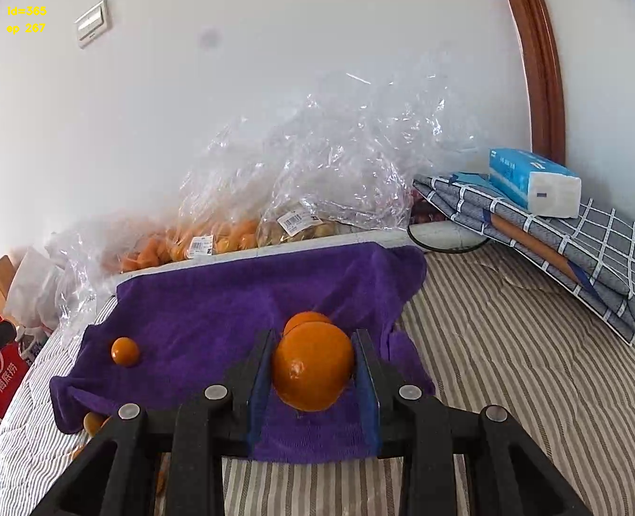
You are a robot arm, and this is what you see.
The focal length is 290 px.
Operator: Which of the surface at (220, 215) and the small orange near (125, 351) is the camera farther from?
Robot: The surface at (220, 215).
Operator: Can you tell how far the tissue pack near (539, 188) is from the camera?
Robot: Around 26.2cm.
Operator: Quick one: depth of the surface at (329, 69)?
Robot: Around 38.9cm.
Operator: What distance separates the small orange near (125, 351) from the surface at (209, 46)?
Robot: Around 46.1cm.
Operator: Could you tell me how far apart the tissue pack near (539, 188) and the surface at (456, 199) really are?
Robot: Around 11.1cm.
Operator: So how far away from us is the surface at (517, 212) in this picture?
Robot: Around 23.6cm.
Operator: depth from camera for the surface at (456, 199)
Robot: Around 30.2cm.
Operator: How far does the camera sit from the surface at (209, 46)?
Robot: Around 36.0cm.
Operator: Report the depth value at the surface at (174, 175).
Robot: Around 46.1cm.
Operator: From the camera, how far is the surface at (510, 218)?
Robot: Around 24.1cm.
